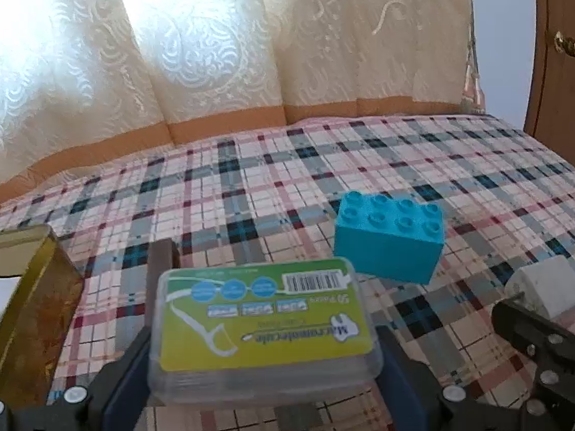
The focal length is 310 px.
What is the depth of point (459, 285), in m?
0.172
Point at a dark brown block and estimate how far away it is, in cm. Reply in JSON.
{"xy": [162, 256], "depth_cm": 18.4}
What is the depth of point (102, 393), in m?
0.071
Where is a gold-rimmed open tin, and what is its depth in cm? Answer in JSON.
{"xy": [17, 308], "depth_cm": 13.0}
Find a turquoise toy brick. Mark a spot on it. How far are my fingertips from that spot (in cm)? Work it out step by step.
Where the fingertips would meet: pixel (263, 329), depth ~ 13.1 cm
Turquoise toy brick: pixel (388, 236), depth ~ 16.1 cm
Forward = object depth - fingertip depth = 16.1 - 13.1 = 3.0 cm
Right of the fingertips ~ 6.8 cm
Down from the fingertips ~ -4.1 cm
Straight-line distance = sqrt(forward**2 + right**2 + down**2) = sqrt(3.0**2 + 6.8**2 + (-4.1)**2) = 8.5 cm
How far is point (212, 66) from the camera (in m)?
0.310
